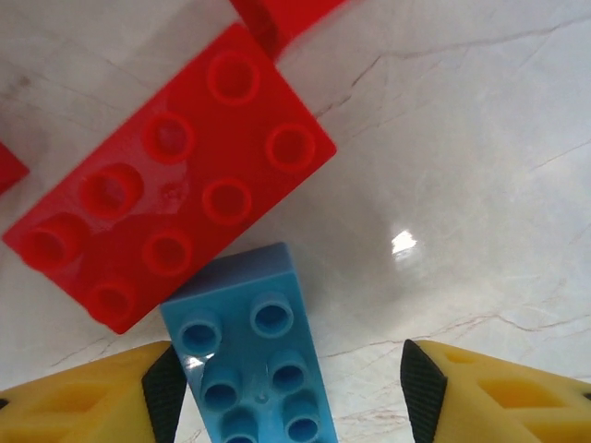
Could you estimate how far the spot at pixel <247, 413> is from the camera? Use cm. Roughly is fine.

9 centimeters

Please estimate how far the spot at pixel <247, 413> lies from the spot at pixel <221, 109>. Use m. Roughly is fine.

0.07 meters

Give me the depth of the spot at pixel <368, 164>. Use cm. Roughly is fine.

10 centimeters

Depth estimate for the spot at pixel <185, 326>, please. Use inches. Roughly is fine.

3 inches

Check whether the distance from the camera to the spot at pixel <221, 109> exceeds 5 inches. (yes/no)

no

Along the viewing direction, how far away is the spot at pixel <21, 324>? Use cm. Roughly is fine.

10 centimeters

